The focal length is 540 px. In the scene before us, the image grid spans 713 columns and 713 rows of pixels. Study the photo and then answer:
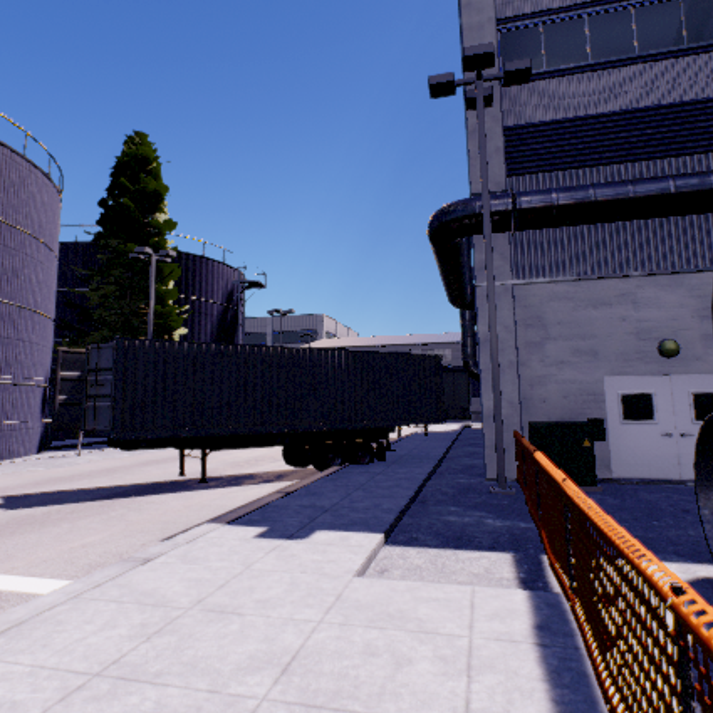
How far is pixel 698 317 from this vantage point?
13493mm

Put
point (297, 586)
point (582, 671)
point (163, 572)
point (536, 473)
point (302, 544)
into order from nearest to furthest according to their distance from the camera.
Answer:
point (582, 671), point (297, 586), point (163, 572), point (302, 544), point (536, 473)

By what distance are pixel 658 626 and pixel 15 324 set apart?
929 inches

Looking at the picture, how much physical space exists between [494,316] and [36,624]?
34.2 feet

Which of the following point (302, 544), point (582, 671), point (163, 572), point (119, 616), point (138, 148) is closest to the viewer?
point (582, 671)

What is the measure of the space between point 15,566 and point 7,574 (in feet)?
1.24

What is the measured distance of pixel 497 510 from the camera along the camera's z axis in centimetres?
1024

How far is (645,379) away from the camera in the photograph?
13.7 m

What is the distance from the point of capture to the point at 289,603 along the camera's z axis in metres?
5.17

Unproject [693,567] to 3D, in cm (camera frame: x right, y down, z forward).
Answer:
(400, 250, 680)

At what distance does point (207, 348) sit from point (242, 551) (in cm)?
805

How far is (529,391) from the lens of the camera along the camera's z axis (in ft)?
46.6

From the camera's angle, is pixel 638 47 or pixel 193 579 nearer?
pixel 193 579

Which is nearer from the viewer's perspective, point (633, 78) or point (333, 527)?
point (333, 527)

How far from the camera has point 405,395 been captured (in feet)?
59.5

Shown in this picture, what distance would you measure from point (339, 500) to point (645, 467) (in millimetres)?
7951

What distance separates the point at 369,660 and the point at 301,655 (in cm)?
51

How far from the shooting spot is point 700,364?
13410 millimetres

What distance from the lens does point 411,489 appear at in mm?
11880

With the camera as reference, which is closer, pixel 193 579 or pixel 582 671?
pixel 582 671

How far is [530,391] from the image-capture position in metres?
14.2

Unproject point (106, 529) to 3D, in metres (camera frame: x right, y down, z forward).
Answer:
(-4.38, 2.99, 9.33)

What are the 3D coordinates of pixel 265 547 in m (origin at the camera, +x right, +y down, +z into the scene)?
(-1.20, 2.48, 7.12)
